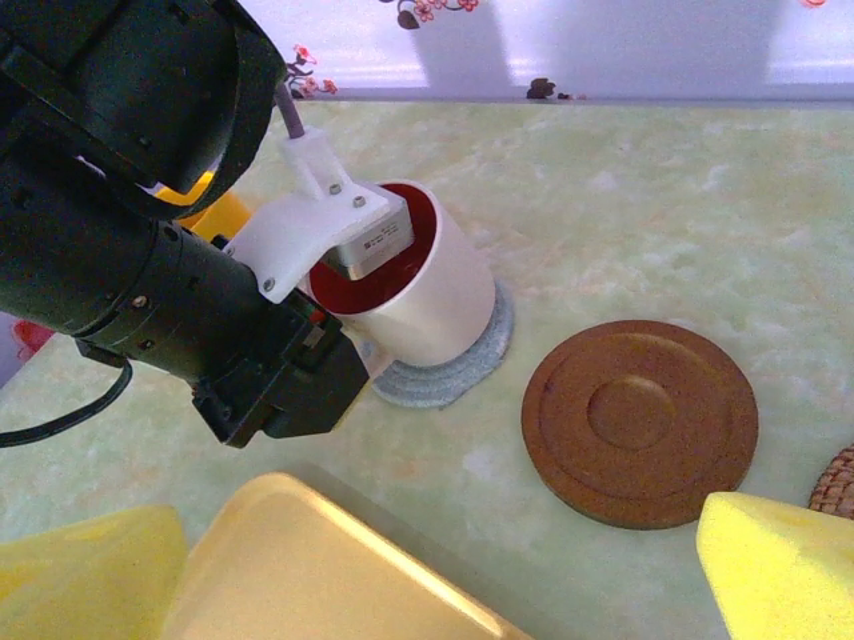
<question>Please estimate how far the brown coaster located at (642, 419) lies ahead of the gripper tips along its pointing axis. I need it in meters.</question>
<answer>0.143 meters</answer>
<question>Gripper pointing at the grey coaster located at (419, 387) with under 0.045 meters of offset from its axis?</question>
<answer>No</answer>
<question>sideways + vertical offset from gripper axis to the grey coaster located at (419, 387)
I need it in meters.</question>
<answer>0.009 meters left / 0.097 meters down</answer>
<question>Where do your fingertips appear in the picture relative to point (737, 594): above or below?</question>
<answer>Above</answer>
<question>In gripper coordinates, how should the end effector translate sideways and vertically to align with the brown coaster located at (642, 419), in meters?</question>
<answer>0.103 meters right / 0.079 meters down</answer>
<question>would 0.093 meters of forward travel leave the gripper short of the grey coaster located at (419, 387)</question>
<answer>Yes</answer>
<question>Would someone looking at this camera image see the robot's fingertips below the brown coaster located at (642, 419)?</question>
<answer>Yes</answer>
